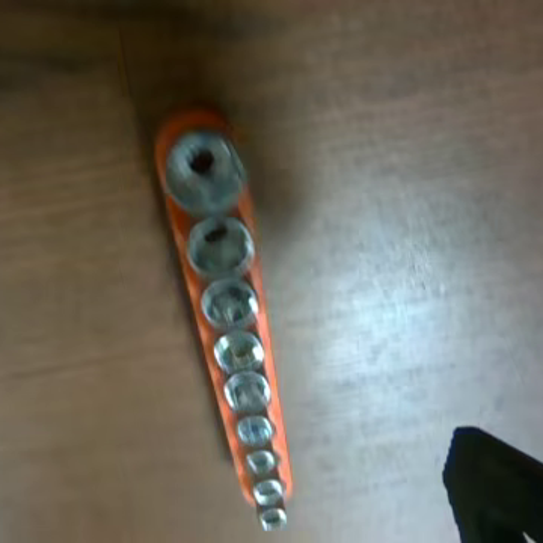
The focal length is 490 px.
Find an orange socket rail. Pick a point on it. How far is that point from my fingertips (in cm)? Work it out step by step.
Where the fingertips would meet: pixel (208, 449), depth ≈ 9.5 cm
Orange socket rail: pixel (202, 175), depth ≈ 9.5 cm
Forward = object depth − fingertip depth = 9.5 − 9.5 = 0.0 cm
Right of the fingertips ≈ -0.1 cm
Down from the fingertips ≈ -5.3 cm
Distance = √(forward² + right² + down²) = √(0.0² + (-0.1)² + (-5.3)²) = 5.3 cm
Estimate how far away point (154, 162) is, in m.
0.11
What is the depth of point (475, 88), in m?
0.11
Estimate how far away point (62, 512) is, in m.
0.16
